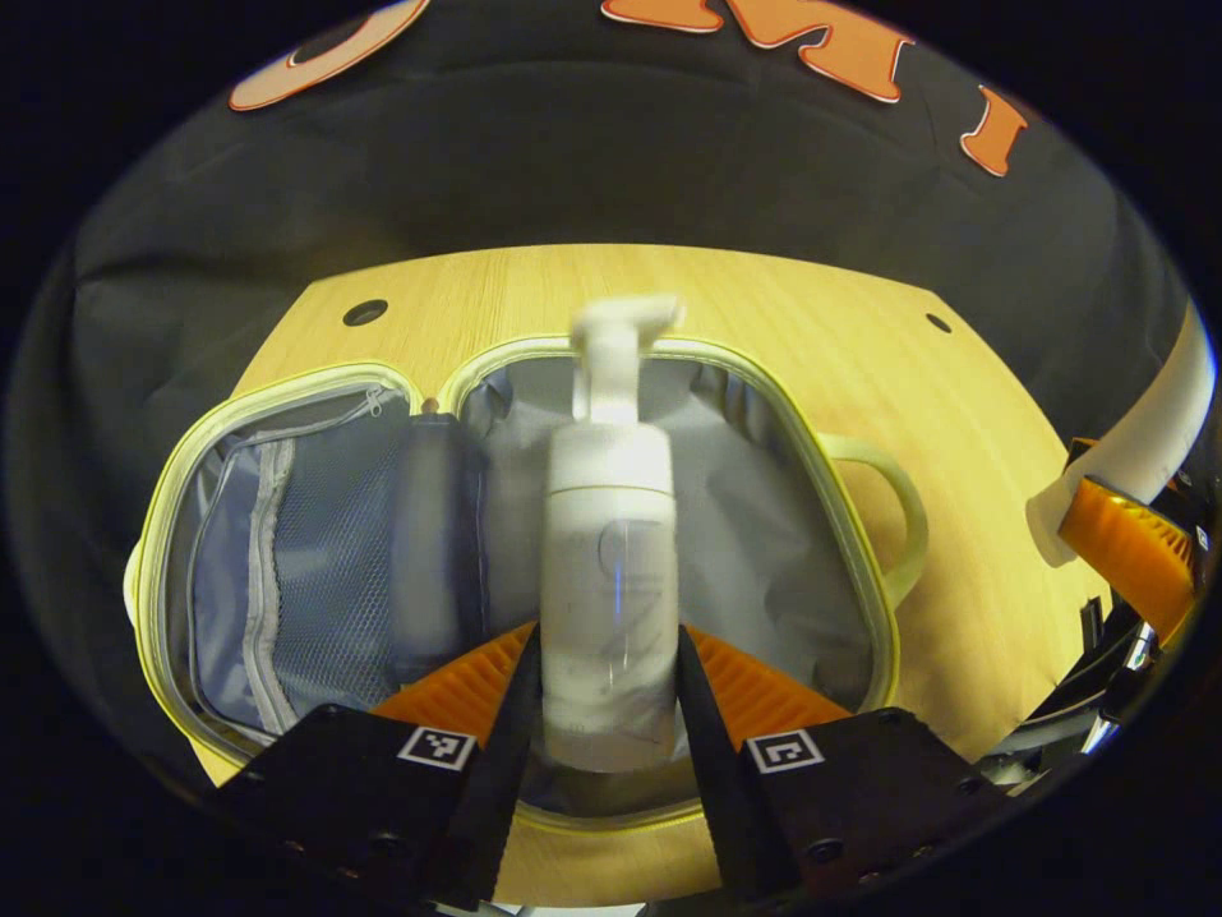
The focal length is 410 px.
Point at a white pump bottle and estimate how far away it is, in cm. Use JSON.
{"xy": [609, 617], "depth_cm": 11.3}
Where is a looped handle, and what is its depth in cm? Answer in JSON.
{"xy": [848, 451], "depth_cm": 24.8}
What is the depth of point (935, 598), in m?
0.240
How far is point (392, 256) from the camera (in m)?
0.427
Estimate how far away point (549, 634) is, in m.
0.119
